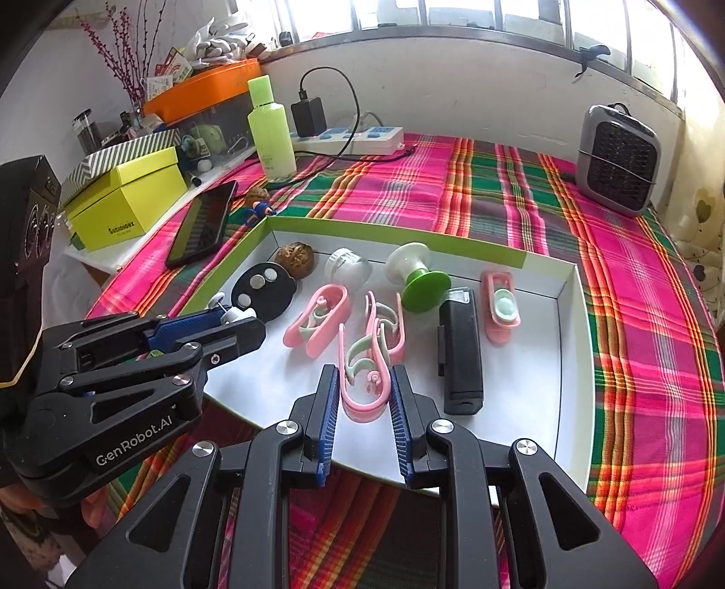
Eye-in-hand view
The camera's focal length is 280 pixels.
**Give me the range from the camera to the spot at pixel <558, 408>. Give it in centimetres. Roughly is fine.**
12 centimetres.

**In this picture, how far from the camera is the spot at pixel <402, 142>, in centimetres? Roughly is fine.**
39 centimetres.

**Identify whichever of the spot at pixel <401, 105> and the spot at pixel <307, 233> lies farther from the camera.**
The spot at pixel <401, 105>.

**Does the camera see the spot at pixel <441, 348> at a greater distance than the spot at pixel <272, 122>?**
Nope.

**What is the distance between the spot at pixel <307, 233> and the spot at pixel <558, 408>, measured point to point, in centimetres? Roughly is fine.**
22 centimetres.

